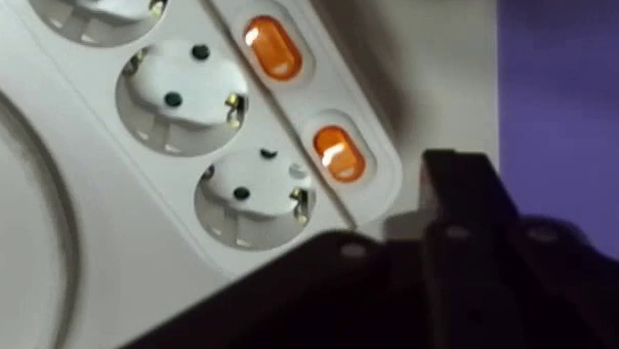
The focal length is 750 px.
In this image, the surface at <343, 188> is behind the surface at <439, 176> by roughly 0.095 metres.
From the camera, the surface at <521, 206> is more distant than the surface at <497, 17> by 0.044 metres.
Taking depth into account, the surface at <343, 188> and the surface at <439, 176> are 0.097 metres apart.
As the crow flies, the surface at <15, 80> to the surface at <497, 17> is 0.167 metres.
